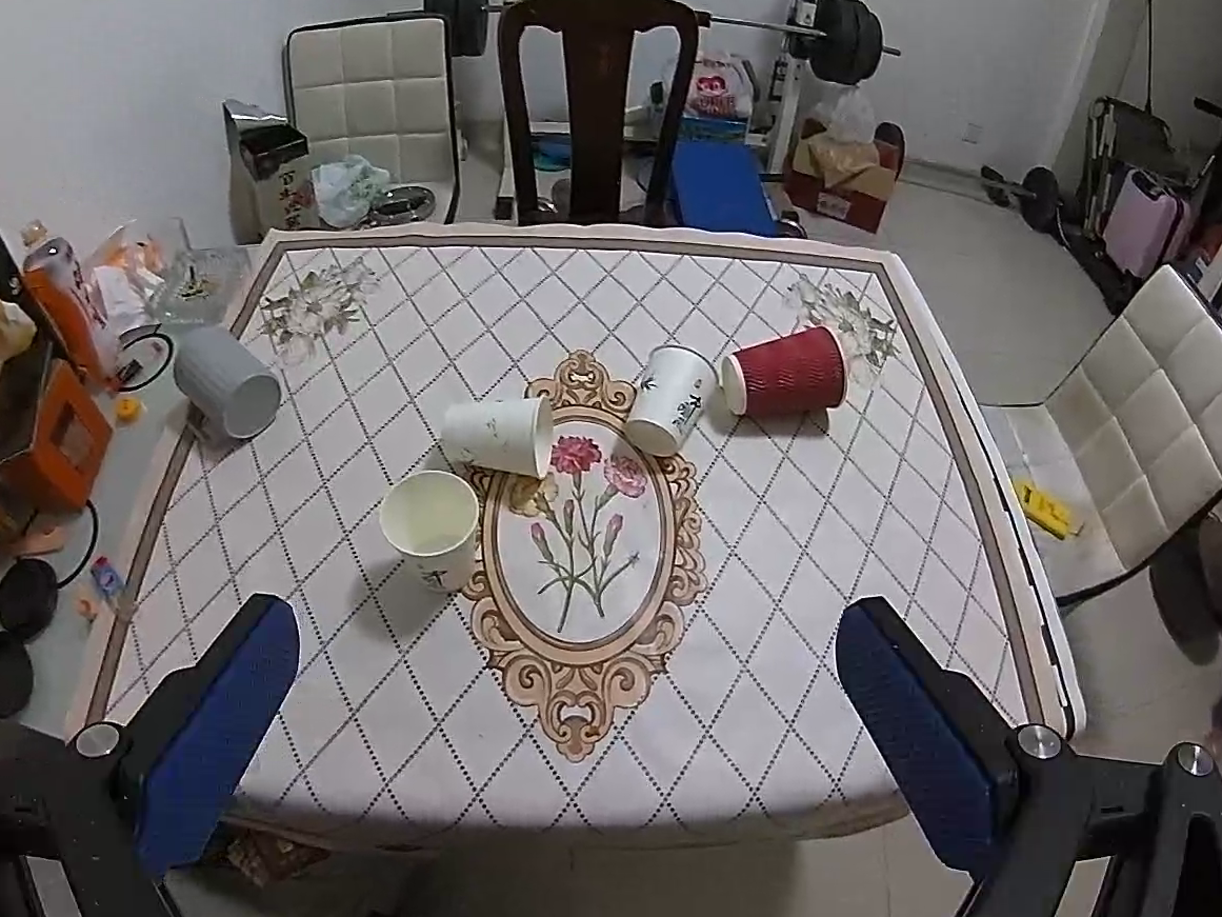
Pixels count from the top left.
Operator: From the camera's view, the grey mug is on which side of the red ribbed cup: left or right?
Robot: left
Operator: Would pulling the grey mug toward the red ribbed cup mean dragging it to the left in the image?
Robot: no
